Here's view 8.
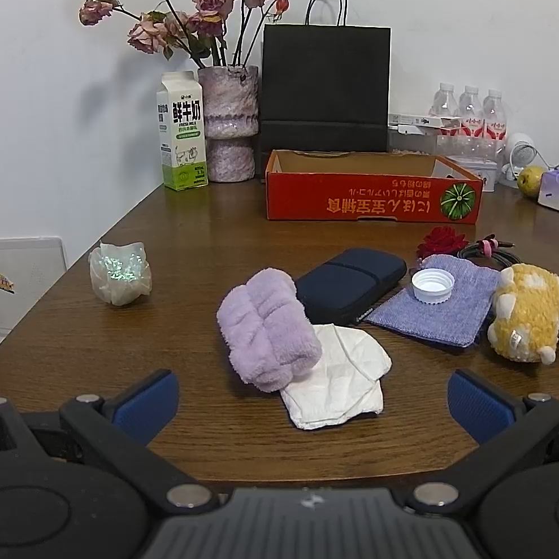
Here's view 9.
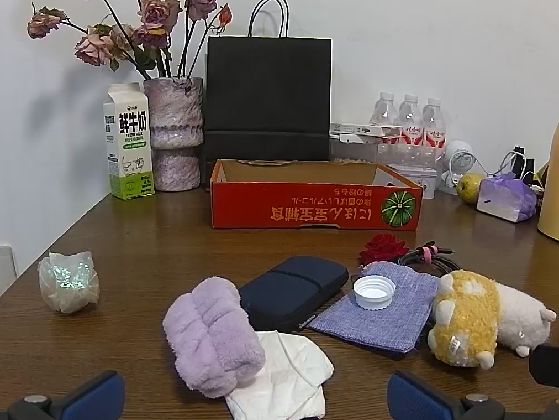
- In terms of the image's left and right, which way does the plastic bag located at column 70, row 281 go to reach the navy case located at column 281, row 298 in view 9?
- Right
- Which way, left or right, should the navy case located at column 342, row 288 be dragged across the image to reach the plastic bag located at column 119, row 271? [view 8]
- Left
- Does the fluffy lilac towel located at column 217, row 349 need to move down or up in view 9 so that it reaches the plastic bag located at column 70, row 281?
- Up
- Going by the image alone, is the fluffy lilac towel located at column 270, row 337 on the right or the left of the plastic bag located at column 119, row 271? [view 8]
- Right
